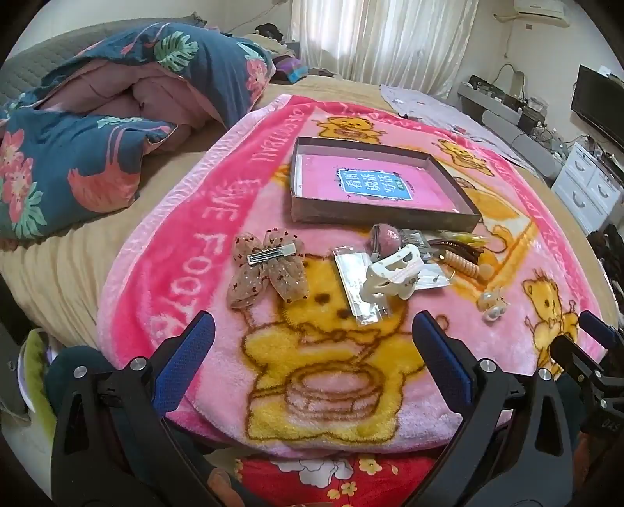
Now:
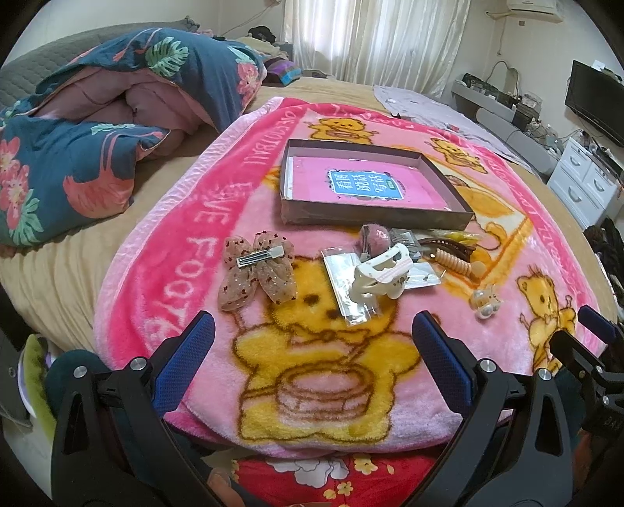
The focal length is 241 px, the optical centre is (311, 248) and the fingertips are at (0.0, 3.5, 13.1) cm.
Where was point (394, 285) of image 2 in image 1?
[406, 285]
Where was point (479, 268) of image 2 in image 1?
[487, 270]
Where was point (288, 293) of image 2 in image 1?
[299, 292]
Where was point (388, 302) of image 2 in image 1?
[398, 302]
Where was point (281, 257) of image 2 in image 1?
[293, 256]
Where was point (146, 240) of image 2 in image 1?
[152, 236]
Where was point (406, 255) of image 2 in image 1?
[417, 256]
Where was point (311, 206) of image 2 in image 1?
[321, 204]
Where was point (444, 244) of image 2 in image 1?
[452, 245]
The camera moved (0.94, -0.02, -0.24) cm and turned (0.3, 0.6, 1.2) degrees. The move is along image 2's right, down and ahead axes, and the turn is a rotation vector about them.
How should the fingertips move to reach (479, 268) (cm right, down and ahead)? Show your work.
In image 1: (487, 270)
Lens distortion: too large to triangulate
Depth by eye ≈ 26.4 cm
Right of the camera ≈ 22.5 cm
Down from the camera ≈ 2.7 cm
From the fingertips = (right, down, depth) - fingertips = (22.5, 2.7, 26.4) - (0.0, 3.5, 13.1) = (22.5, -0.8, 13.3) cm
Between the fingers? no
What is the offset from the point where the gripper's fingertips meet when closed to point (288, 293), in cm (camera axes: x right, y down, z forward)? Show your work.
In image 1: (299, 292)
Lens distortion: small
Without the rotation = (299, 292) rotated by (-0.3, -0.6, -1.2) degrees = (297, 294)
Parallax in x = 297 - 288 = 9 px, too small to triangulate
Depth by eye ≈ 22.1 cm
Right of the camera = (x - centre x) · depth / focal length = (288 - 311) · 22.1 / 241 = -2.1 cm
Down from the camera = (y - centre y) · depth / focal length = (293 - 248) · 22.1 / 241 = 4.1 cm
From the fingertips = (right, down, depth) - fingertips = (-2.1, 4.1, 22.1) - (0.0, 3.5, 13.1) = (-2.1, 0.6, 9.0) cm
Between the fingers? no
